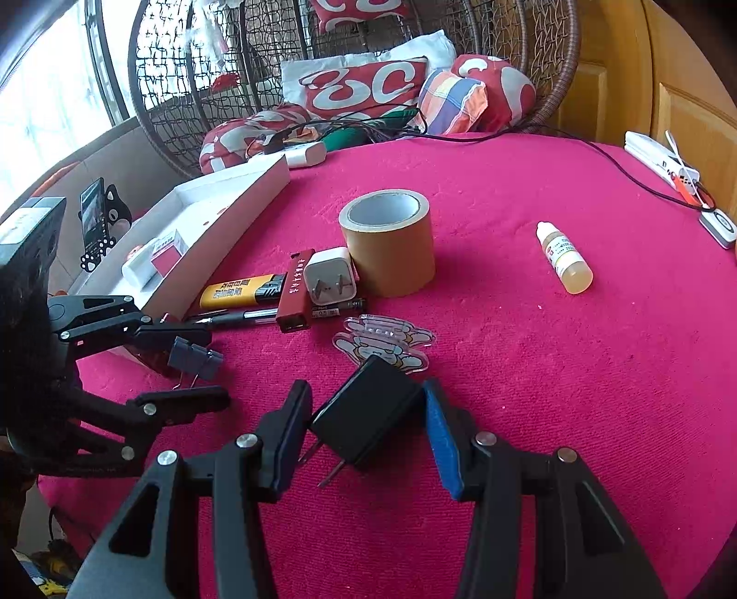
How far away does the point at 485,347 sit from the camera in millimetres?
133

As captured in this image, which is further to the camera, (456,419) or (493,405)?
(493,405)

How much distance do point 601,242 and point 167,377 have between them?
0.343m

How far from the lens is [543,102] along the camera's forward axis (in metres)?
0.300

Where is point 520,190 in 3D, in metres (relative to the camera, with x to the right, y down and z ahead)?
(0.146, -0.113, 0.221)

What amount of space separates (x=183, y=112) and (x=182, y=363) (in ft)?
2.466

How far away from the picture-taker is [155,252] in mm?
235

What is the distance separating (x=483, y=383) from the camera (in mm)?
121

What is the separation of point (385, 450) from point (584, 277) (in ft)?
0.471

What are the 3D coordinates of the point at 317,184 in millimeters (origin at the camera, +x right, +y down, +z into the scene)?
(-58, -151, 315)

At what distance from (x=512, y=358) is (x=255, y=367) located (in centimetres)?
14.2

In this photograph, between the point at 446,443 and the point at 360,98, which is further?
the point at 360,98

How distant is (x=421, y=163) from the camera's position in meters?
0.298

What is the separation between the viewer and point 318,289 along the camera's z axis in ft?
0.514

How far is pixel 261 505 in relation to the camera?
10.3 centimetres

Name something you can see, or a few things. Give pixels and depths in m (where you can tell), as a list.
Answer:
- round magenta cloth-covered table (552, 368): 0.115 m
- window (50, 83)

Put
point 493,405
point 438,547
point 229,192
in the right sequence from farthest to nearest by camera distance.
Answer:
point 229,192
point 493,405
point 438,547

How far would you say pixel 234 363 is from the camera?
0.163 meters
